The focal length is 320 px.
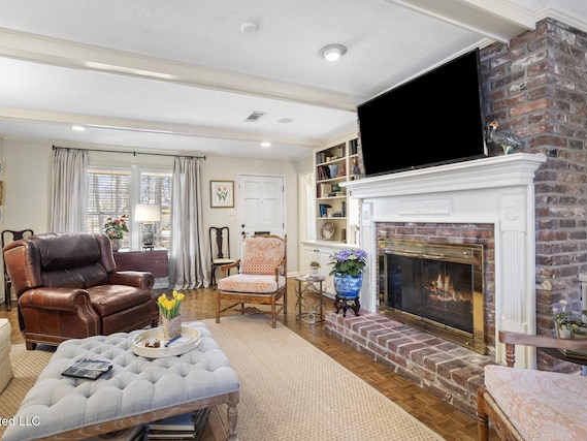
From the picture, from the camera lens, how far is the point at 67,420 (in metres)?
1.21

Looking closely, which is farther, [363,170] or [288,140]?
[288,140]

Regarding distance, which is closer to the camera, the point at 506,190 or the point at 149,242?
the point at 506,190

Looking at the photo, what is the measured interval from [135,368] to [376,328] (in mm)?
1941

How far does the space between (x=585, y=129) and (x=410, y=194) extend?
3.82 feet

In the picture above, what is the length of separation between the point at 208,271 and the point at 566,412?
198 inches

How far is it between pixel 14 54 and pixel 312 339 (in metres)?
3.20

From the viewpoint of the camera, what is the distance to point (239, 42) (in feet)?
7.35

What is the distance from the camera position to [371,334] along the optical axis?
2688 mm

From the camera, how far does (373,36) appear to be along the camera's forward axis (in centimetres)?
222

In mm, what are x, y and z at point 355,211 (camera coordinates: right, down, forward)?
(887, -135, 4661)

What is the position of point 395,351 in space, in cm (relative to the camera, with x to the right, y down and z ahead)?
(76, 98, 244)

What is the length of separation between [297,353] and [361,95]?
253cm

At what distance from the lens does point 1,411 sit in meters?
1.85

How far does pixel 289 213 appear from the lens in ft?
21.0

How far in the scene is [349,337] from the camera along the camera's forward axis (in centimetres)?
291

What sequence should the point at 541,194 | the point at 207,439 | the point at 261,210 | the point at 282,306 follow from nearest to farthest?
1. the point at 207,439
2. the point at 541,194
3. the point at 282,306
4. the point at 261,210

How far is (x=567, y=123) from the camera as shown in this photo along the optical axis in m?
2.08

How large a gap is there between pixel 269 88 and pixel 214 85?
1.64 ft

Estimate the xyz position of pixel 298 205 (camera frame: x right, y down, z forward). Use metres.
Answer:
(0.10, -0.31, 6.47)

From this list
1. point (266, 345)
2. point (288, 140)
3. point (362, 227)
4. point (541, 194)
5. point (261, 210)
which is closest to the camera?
point (541, 194)

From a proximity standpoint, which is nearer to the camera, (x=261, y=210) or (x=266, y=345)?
(x=266, y=345)

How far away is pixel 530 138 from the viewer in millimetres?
2078
